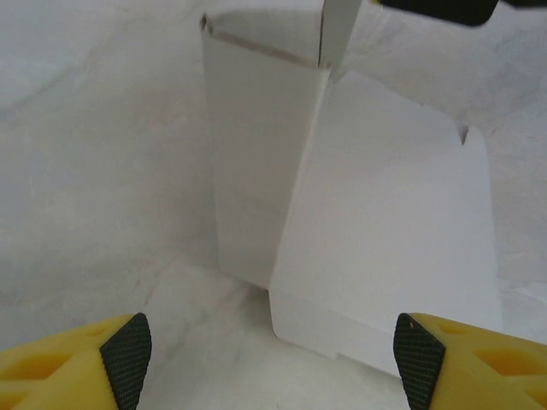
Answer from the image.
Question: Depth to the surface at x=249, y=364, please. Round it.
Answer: 7in

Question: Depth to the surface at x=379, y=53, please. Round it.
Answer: 13in

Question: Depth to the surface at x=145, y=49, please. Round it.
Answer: 10in

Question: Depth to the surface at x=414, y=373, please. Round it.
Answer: 3in

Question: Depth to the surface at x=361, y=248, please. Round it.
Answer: 9in

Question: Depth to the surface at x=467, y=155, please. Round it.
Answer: 12in

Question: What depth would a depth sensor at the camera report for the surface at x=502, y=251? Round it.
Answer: 10in

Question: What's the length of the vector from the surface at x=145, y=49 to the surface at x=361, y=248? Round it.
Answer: 9in

